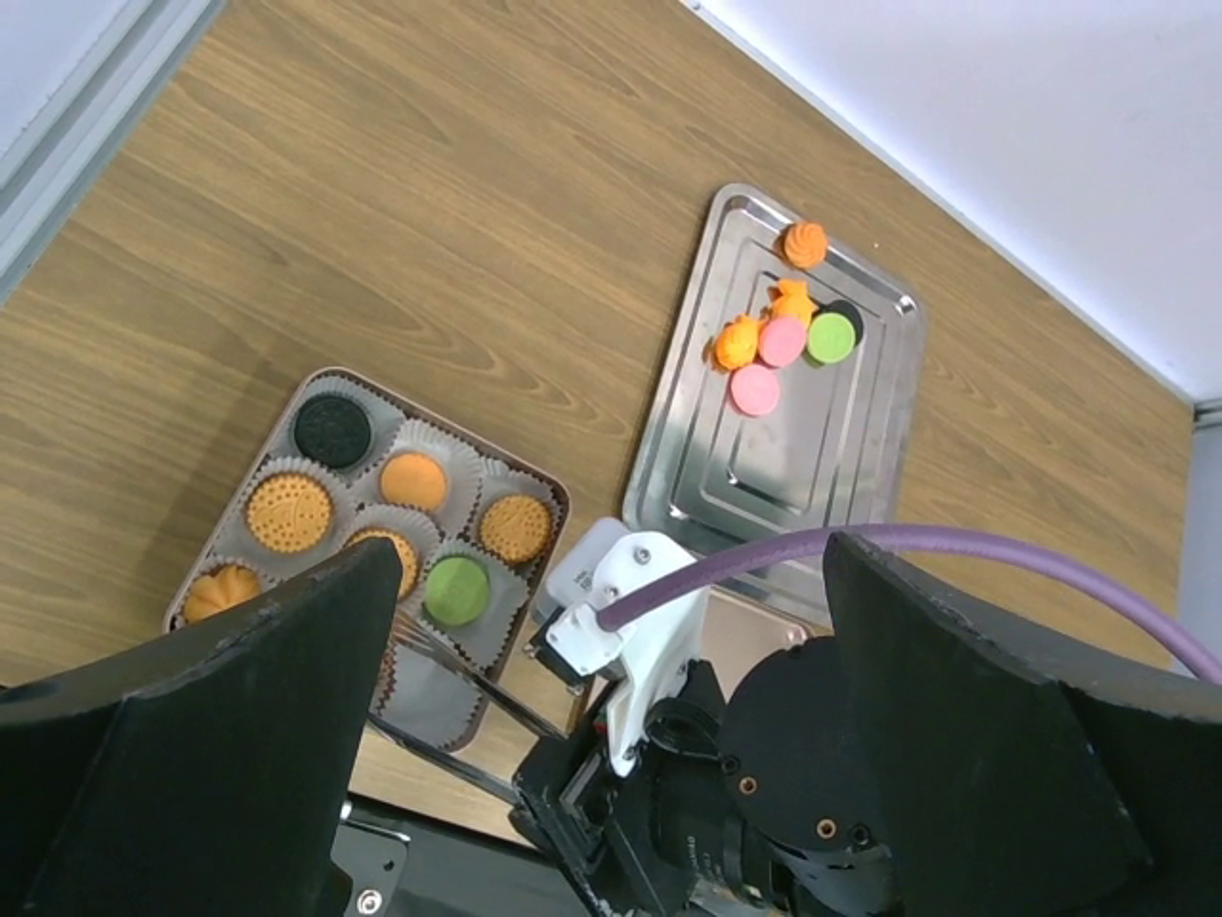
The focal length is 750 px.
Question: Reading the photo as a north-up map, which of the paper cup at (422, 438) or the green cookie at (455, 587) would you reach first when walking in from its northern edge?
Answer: The paper cup.

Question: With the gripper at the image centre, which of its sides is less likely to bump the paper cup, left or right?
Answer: Right.

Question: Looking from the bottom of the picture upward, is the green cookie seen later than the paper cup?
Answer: No.

